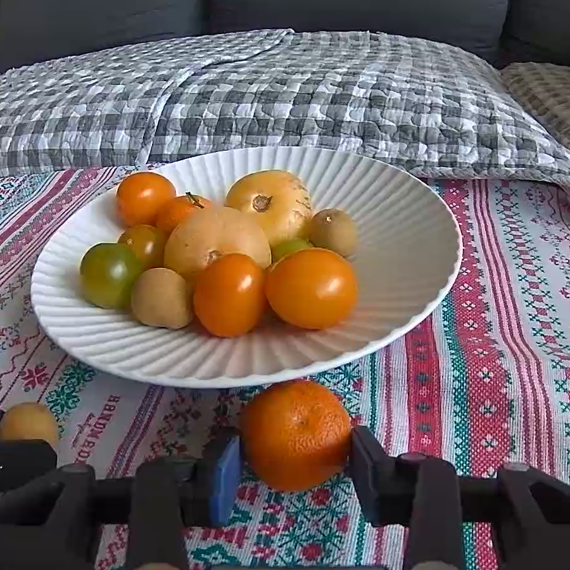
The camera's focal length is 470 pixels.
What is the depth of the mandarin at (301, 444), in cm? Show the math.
Actual span ≈ 3.3 cm
Opposite edges: (268, 388), (324, 483)
Span in pixels = √((324 - 268)² + (483 - 388)²) = 110 px
Distance from the camera = focal length · actual span / span in pixels = 470 · 3.3 / 110 = 14.1 cm
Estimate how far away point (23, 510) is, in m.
0.072
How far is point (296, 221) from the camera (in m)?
0.242
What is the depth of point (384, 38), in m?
0.648
